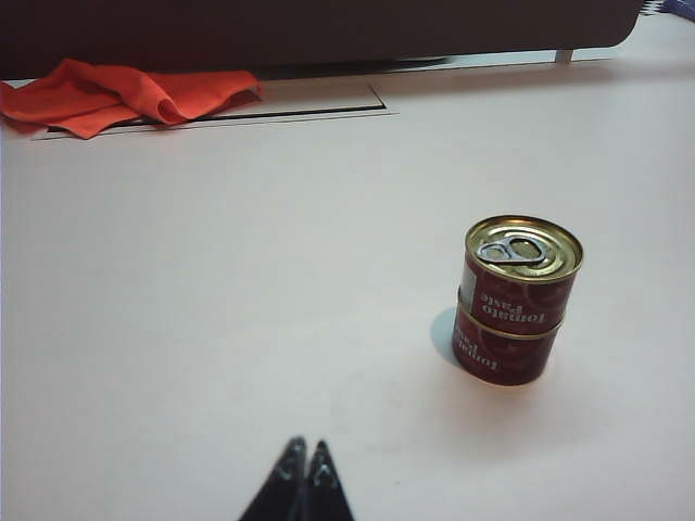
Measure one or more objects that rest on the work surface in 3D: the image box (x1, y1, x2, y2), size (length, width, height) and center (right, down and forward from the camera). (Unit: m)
1. tomato paste can: [452, 298, 561, 385], [0.049, 0.016, 0.035], [0.078, 0.049, 0.257] m

